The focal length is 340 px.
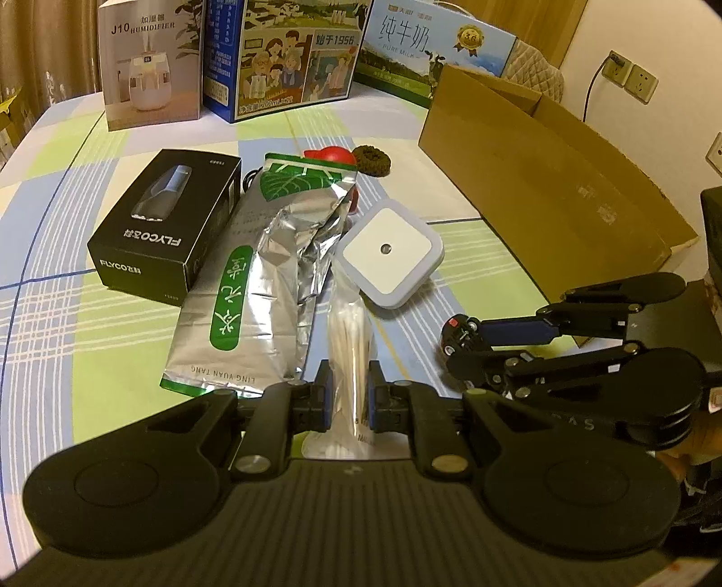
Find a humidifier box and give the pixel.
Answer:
(149, 63)

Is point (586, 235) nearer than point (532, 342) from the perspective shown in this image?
No

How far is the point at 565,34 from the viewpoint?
610mm

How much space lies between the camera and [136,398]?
161mm

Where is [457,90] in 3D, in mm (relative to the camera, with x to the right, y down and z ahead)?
(123, -228, 332)

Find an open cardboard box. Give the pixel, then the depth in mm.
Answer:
(542, 212), 272 mm

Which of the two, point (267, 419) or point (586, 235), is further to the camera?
point (586, 235)

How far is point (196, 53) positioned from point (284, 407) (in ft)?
1.343

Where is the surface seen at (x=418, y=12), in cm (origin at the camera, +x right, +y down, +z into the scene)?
(11.3, -46.8, 42.9)

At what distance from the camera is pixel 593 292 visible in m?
0.170

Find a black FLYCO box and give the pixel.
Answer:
(167, 226)

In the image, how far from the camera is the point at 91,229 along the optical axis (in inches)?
8.98

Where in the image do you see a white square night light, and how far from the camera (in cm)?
[388,251], 22.9 cm

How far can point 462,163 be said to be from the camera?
0.360 meters

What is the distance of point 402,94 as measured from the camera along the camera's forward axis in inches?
21.64

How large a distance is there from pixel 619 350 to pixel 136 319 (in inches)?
10.84

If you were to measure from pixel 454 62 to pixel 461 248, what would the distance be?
0.386 meters

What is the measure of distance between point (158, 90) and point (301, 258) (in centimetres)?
32.0

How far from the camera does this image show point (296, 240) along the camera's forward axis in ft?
0.698

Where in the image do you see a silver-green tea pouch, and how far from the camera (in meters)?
(266, 267), 0.189 meters

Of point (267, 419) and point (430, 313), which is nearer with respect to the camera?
point (267, 419)

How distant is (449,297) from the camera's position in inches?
10.40
